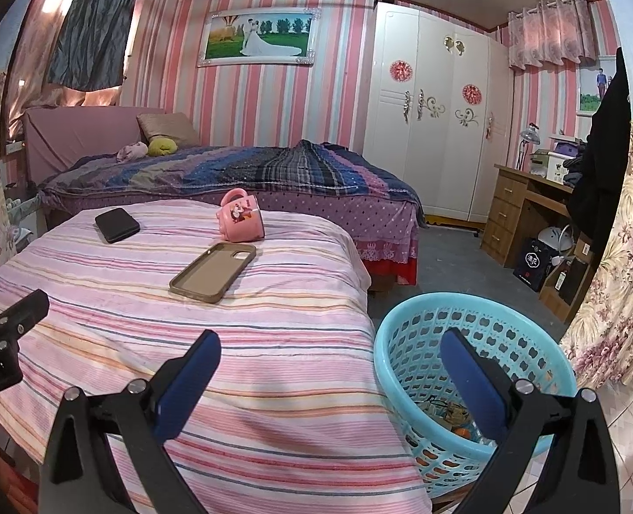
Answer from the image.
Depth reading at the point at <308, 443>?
Around 157 mm
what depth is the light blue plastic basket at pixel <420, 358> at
Around 357 mm
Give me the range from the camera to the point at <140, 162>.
Around 1322 mm
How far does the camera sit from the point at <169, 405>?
Around 64 mm
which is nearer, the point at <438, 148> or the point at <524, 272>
The point at <524, 272>
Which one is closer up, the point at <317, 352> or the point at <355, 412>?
The point at <355, 412>
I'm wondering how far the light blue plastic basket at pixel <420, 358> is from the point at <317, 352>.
Around 202 mm
